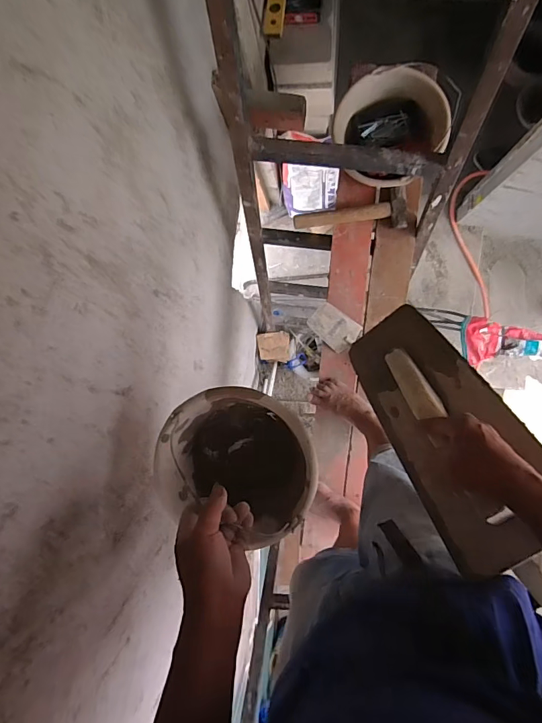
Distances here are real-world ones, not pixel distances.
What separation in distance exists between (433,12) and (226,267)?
174.5cm

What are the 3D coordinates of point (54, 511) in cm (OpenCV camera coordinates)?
(-27.6, 19.3, 56.3)

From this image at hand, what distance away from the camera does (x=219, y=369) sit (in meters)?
1.40

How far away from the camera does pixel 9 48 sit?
1.383 ft

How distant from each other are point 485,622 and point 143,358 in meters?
0.64

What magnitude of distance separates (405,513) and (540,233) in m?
2.17

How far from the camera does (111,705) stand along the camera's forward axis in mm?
730

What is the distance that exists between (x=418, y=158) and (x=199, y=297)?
57.9cm

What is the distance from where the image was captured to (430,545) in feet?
1.81

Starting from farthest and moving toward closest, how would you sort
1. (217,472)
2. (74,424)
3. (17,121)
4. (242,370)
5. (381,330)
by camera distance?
(242,370), (217,472), (381,330), (74,424), (17,121)

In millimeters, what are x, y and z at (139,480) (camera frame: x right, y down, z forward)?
(-247, 225, 825)

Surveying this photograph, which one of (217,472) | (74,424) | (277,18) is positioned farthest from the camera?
(277,18)

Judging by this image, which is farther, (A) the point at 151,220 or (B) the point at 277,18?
(B) the point at 277,18

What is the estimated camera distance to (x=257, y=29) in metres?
1.21

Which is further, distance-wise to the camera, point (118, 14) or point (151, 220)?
point (151, 220)

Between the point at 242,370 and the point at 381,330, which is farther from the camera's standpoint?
the point at 242,370

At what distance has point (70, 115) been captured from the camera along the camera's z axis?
0.52 metres

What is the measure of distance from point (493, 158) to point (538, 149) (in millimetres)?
853

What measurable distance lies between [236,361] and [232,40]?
1.11 m

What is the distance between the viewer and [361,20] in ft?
7.28

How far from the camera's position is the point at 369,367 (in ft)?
2.28

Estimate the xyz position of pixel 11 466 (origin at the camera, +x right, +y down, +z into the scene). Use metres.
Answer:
(-0.276, 0.113, 0.472)

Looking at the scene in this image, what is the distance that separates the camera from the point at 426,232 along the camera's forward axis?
1.08m
